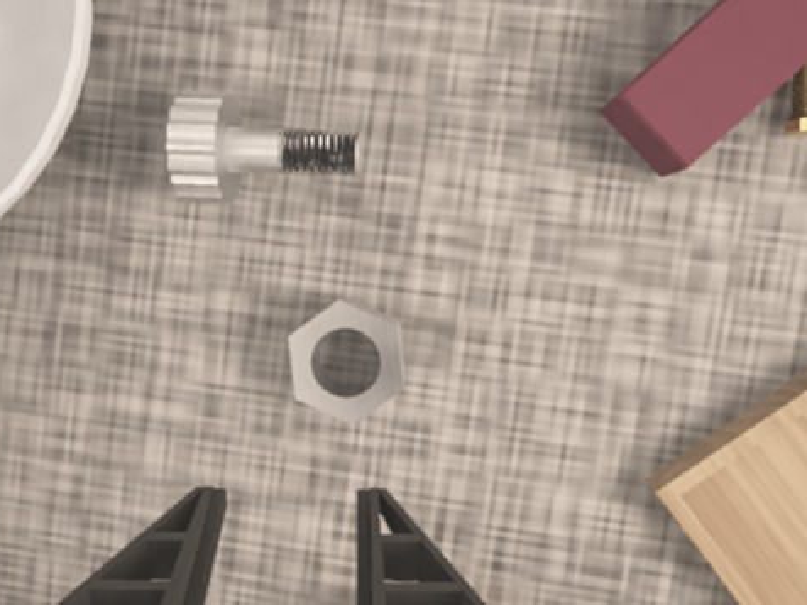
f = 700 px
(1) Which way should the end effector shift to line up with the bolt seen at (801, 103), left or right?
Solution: right
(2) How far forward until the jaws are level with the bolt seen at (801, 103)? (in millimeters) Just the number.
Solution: 143
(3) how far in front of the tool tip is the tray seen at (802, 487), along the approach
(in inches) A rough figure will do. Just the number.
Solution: 4
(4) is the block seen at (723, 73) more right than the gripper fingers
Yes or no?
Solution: Yes.
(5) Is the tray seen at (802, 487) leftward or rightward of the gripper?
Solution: right
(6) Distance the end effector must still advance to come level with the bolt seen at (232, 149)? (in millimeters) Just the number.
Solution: 137
